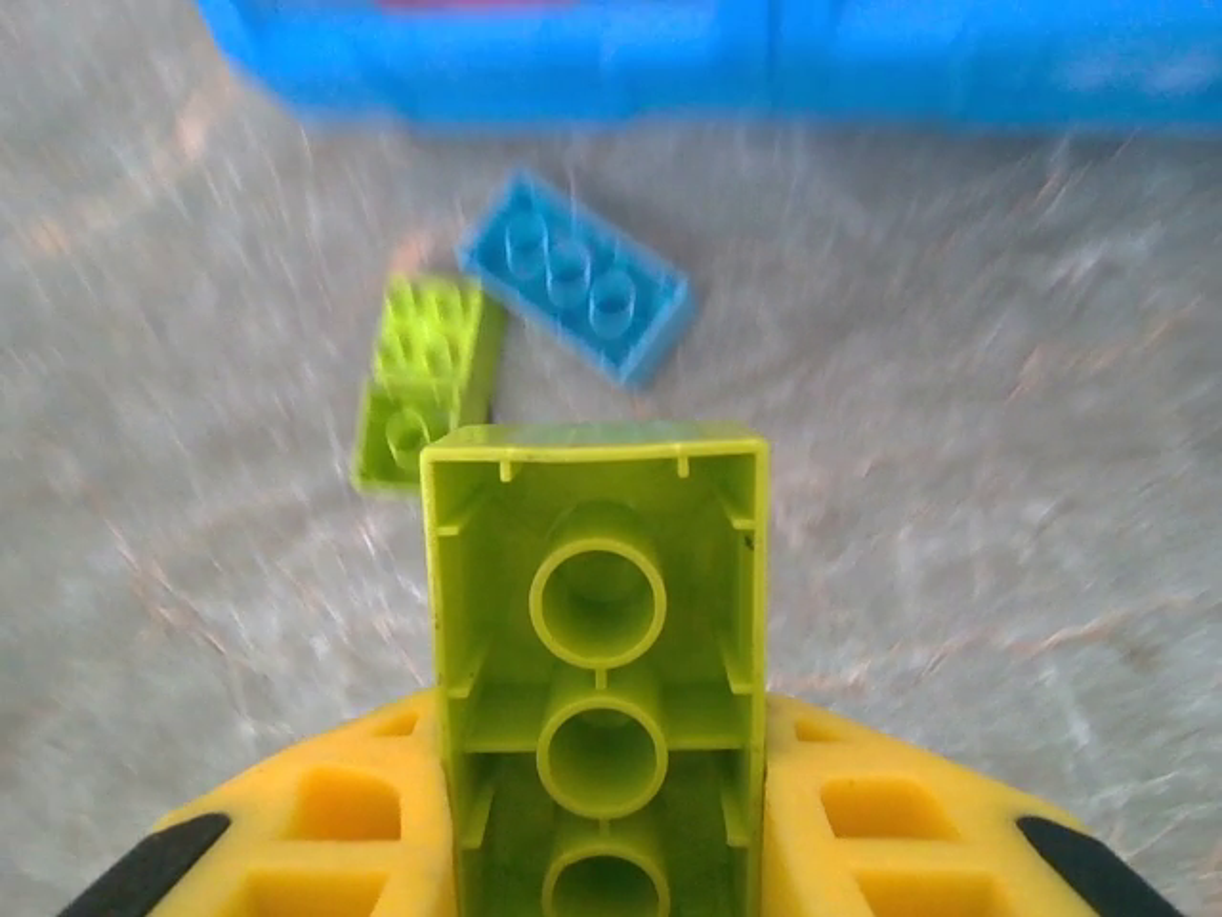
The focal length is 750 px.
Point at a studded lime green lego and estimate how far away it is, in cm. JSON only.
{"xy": [600, 577], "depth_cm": 8.2}
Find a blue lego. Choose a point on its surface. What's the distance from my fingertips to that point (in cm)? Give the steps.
Where the fingertips would meet: at (621, 733), depth ≈ 9.3 cm
Blue lego: at (562, 268), depth ≈ 21.3 cm
Forward = object depth - fingertip depth = 21.3 - 9.3 = 12.0 cm
Right of the fingertips ≈ -1.7 cm
Down from the fingertips ≈ -8.8 cm
Straight-line distance = sqrt(forward^2 + right^2 + down^2) = sqrt(12.0^2 + (-1.7)^2 + (-8.8)^2) = 15.0 cm
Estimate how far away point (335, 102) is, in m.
0.22
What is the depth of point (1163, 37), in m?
0.15
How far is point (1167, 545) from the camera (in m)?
0.18
